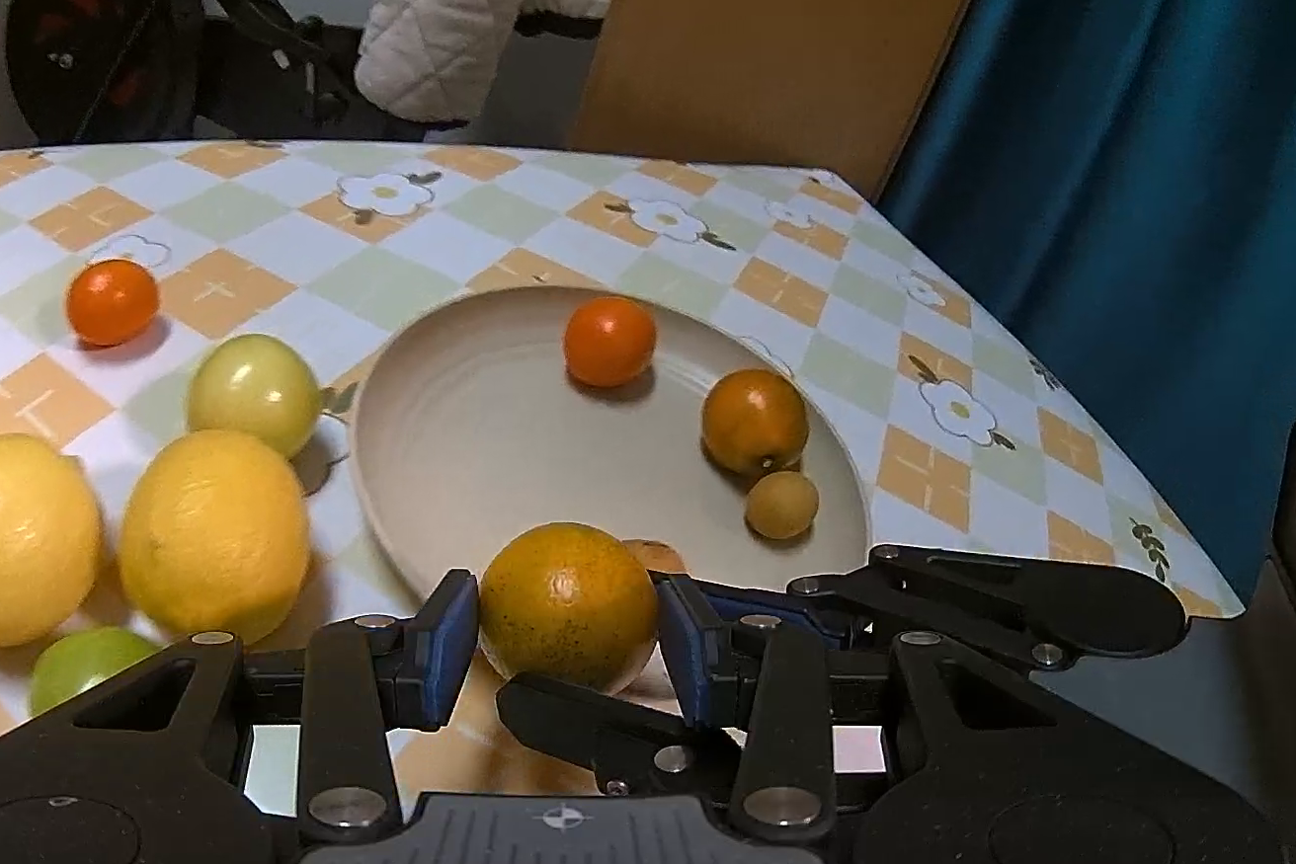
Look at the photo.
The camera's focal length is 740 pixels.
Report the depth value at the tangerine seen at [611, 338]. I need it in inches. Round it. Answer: Somewhere near 12 inches.
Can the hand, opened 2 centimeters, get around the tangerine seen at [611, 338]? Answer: No.
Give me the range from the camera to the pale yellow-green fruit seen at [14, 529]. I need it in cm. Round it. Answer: 15 centimeters, roughly.
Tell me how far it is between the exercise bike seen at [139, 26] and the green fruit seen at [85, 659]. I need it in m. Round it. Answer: Approximately 1.14 meters.
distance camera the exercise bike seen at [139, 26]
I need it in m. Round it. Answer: It's roughly 0.89 meters from the lens.
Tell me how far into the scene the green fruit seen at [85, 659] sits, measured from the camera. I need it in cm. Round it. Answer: It's roughly 14 centimeters from the lens.
